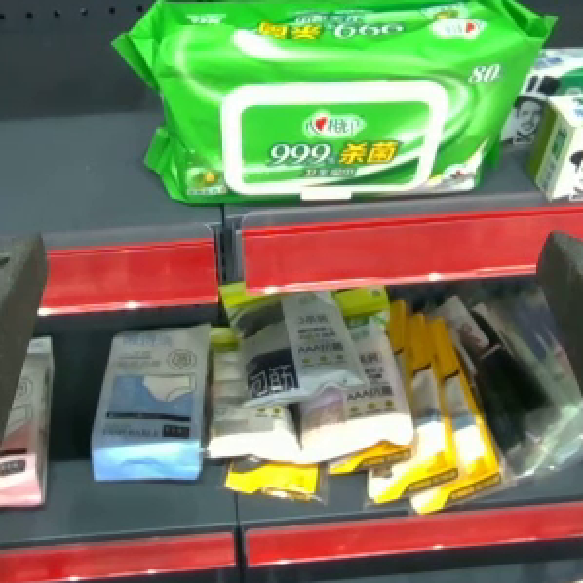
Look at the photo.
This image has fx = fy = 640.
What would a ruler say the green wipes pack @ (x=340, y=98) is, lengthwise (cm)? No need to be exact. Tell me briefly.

The maximum extent of the green wipes pack @ (x=340, y=98) is roughly 15 centimetres.

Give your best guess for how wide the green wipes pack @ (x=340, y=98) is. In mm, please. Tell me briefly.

The green wipes pack @ (x=340, y=98) has a width of 92 millimetres.

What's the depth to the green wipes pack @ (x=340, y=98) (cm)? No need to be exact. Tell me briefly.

Along the camera's viewing axis, the green wipes pack @ (x=340, y=98) is 27 centimetres out.

